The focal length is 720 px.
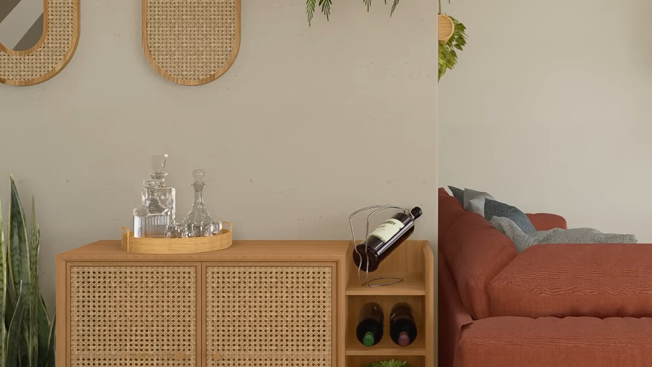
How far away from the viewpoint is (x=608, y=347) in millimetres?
1756

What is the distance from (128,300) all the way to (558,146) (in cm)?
325

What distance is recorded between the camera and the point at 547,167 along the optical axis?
462 centimetres

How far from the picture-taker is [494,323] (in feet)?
6.16

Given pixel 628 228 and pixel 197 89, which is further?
pixel 628 228

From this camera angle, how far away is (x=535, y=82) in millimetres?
4609

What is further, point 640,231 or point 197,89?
point 640,231

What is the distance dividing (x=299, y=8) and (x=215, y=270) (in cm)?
92

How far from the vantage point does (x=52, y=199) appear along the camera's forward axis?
2.58 metres

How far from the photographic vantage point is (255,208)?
2.53 metres

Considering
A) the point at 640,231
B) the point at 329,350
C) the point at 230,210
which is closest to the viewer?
the point at 329,350

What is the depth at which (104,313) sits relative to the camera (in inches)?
86.2

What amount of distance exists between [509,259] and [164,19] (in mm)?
1381

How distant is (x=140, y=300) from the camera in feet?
7.14

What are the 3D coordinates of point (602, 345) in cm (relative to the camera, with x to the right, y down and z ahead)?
(68, 40, 176)

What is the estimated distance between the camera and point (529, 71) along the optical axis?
460 centimetres

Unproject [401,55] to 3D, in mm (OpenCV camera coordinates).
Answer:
(258, -436, 2437)

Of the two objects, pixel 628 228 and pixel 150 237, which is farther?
pixel 628 228

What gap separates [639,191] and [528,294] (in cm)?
303

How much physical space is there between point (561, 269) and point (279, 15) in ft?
4.09

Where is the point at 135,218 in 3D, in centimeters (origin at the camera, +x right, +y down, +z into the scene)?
(-57, 10, 224)

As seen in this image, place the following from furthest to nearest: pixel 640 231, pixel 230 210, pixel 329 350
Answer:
pixel 640 231 > pixel 230 210 > pixel 329 350

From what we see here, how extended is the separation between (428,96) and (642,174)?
8.96ft
